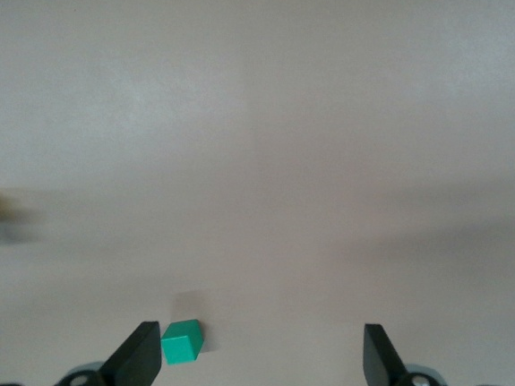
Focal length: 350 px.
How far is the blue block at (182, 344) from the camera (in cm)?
57.2
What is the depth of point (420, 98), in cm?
50.6
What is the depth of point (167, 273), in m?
0.58
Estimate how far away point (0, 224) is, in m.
0.57
